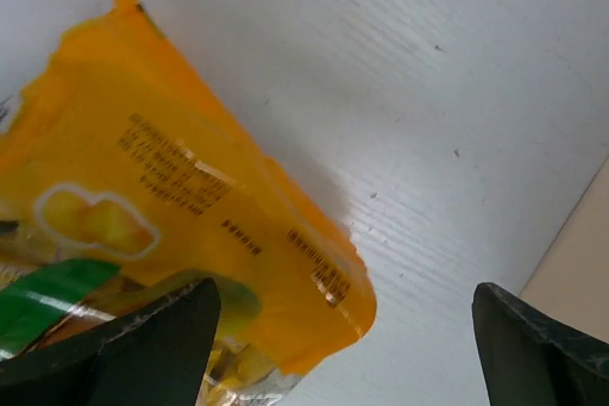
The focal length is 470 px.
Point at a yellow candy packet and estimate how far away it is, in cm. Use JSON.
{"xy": [121, 163], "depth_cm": 13.6}
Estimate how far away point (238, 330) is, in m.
0.176
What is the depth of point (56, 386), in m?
0.072
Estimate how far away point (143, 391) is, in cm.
10.1
